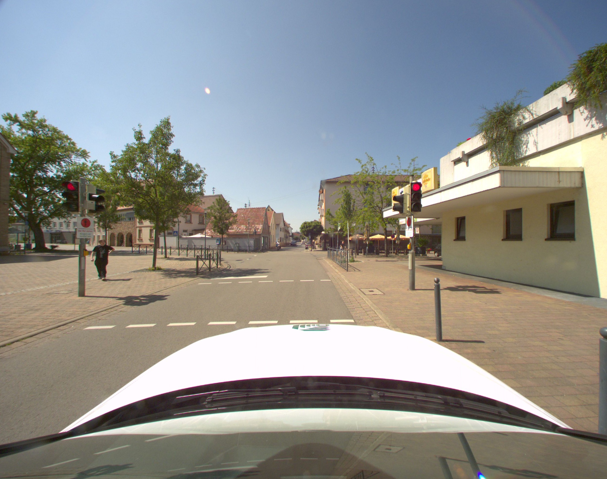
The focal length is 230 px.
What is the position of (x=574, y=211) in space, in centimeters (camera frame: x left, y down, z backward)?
(-671, -67, -572)

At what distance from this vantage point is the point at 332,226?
4051 centimetres

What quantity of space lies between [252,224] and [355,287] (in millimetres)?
34204

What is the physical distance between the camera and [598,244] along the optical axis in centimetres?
525

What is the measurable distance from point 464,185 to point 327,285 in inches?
198

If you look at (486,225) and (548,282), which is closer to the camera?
(548,282)

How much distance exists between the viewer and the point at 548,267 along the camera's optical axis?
6.21m

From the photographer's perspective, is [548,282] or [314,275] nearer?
[548,282]

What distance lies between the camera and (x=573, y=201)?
575 cm

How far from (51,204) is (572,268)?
42667mm

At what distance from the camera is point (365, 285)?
7.28 meters

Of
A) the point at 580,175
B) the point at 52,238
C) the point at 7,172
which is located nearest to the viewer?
the point at 580,175

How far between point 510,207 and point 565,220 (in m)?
1.45

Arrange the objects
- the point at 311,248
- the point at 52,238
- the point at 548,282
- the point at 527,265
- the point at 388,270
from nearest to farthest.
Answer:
the point at 548,282 → the point at 527,265 → the point at 388,270 → the point at 311,248 → the point at 52,238

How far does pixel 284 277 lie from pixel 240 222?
33567mm

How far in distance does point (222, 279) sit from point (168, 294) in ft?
8.93

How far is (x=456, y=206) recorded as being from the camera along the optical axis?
361 inches

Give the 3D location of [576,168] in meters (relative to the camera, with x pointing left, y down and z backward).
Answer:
(-6.66, -1.71, -5.62)

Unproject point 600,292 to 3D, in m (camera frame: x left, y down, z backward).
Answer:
(-6.73, 1.22, -5.22)

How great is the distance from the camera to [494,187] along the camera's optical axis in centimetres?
565

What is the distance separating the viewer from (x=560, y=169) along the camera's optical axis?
575 cm

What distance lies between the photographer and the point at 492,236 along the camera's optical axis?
26.5 ft
